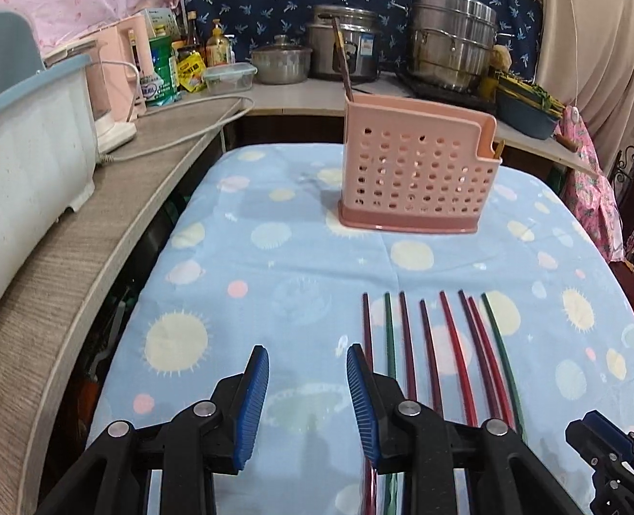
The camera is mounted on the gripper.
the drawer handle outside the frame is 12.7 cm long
Query: From the camera, how far is the surface at 244,231 in cm?
Result: 34.0 centimetres.
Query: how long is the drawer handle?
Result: the drawer handle is 12.7 cm long.
Query: Pick the nearer of the surface at 339,387 and the counter at pixel 306,100.
Result: The surface at 339,387.
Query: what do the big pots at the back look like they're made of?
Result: shiny metal, probably stainless steel
Query: As seen in the photo, which lies farther from the camera: the surface at 187,119 or the surface at 410,355?
Result: The surface at 187,119.
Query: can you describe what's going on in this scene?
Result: a robot's black grippers with blue pads reach in over a table in what looks like a kitchen. the table has a light blue patterned cloth with a pink perforated basket and a bunch of dark red and green sticks on it. behind it there's a counter with metal pots, bottles and containers.
